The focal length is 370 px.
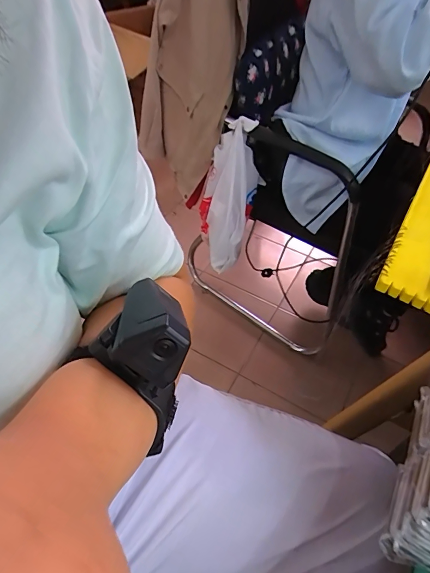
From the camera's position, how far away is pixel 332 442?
42.3 centimetres

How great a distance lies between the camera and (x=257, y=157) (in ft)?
3.446

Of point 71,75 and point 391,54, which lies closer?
point 71,75

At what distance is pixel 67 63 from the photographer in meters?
0.169

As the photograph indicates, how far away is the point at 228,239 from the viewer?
104.3 centimetres

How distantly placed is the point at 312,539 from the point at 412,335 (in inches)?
42.78

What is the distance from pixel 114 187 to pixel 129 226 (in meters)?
0.030

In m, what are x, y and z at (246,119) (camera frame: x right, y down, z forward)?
(0.081, -0.422, 0.940)

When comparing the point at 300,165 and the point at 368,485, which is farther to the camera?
the point at 300,165

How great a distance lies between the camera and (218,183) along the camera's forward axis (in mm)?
1011

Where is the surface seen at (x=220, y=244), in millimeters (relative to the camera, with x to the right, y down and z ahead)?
(16, -120, 1051)

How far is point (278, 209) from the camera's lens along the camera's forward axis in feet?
3.494

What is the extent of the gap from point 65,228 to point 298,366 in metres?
1.137

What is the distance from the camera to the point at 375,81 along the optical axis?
2.470 ft

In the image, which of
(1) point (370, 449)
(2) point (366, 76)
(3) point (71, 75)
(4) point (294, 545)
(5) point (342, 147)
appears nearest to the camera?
(3) point (71, 75)

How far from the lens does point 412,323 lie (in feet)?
4.172

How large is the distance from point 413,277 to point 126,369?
0.303m

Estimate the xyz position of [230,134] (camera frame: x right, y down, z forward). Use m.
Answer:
(0.041, -0.399, 0.976)

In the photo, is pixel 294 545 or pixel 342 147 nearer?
pixel 294 545

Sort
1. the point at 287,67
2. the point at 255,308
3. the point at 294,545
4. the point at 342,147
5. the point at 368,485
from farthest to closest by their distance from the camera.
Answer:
the point at 255,308
the point at 287,67
the point at 342,147
the point at 368,485
the point at 294,545

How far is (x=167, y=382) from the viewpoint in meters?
0.180

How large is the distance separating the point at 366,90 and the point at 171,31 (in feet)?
1.523

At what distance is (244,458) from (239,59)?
929 mm
